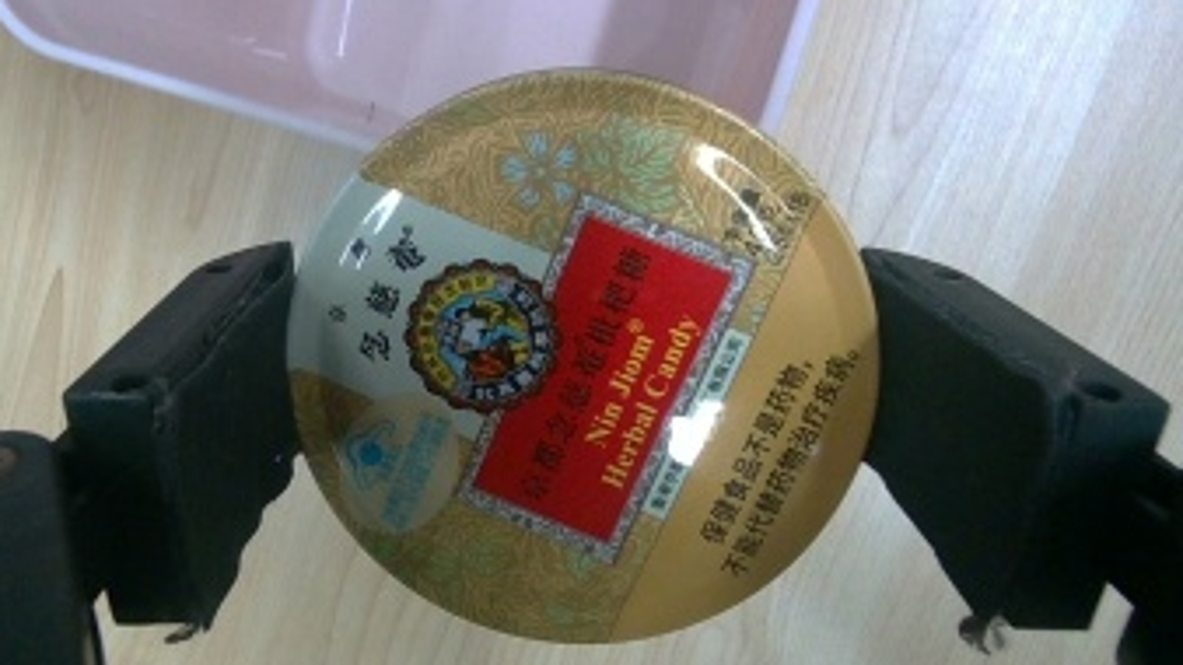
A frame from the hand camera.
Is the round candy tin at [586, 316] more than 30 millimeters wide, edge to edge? yes
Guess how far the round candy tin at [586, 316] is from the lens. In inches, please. 3.4 inches
